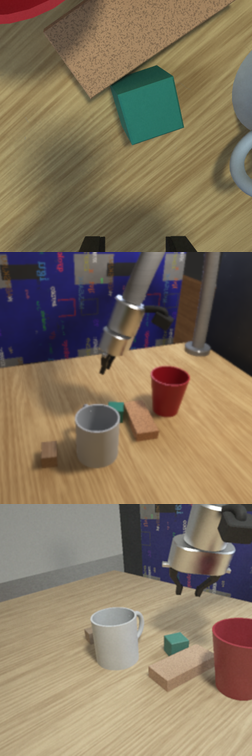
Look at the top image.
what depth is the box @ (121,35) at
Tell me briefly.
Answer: Roughly 19.4 centimetres from the viewpoint.
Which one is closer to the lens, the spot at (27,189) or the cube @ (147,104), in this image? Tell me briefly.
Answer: Closer: the cube @ (147,104)
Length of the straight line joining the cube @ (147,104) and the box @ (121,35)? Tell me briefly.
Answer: I get 4.4 centimetres.
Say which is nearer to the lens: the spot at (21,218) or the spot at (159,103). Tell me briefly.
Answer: Pretty sure it's the spot at (159,103).
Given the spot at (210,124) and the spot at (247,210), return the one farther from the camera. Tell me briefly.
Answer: The spot at (247,210) is further away.
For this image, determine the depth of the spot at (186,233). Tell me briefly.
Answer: Approximately 29.6 centimetres.
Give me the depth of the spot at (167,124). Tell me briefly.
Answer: Roughly 20.9 centimetres.
